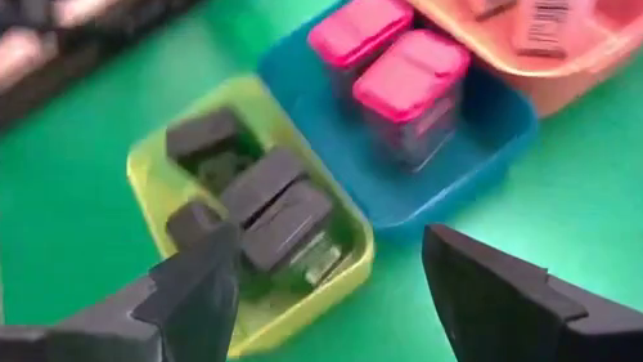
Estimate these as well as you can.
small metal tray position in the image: not in the image
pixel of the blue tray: (484,144)
